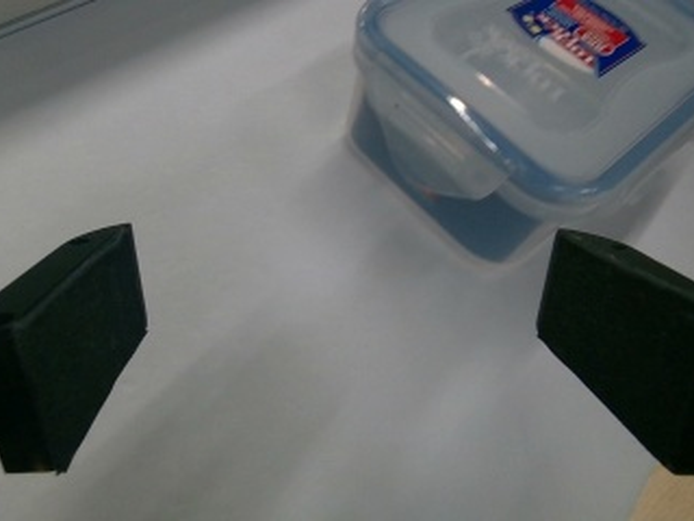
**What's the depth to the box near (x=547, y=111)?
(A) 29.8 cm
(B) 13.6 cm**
B

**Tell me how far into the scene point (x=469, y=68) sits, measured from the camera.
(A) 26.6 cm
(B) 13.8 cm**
B

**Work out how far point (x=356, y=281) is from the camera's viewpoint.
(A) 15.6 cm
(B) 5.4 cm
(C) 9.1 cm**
A

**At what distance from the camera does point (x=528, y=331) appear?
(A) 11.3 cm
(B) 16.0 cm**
B

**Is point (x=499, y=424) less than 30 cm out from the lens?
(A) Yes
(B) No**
A

